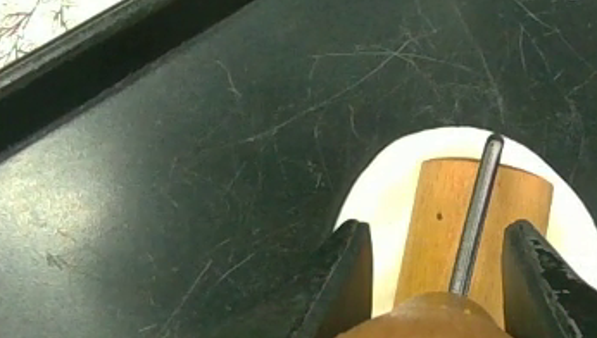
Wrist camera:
the surface at (373, 171) distance from lens = 24cm.
depth to the surface at (213, 233) = 23cm.
distance the surface at (62, 269) to the surface at (273, 207) = 6cm.
the surface at (530, 242) or the surface at (266, 192) in front = The surface at (530, 242).
